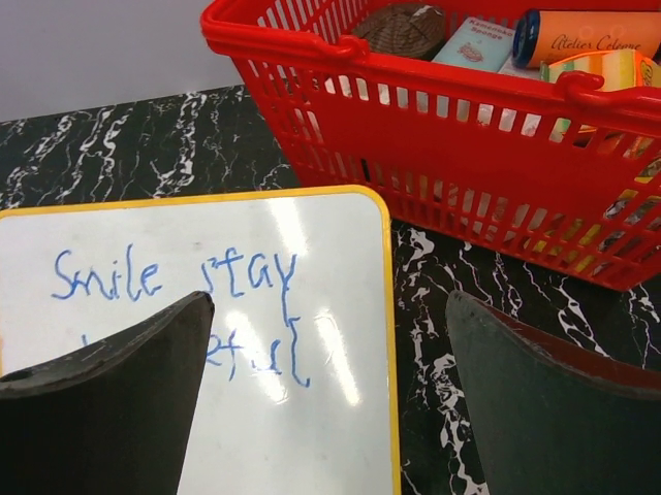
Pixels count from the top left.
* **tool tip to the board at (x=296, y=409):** 18.6 cm
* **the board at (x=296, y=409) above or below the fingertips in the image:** below
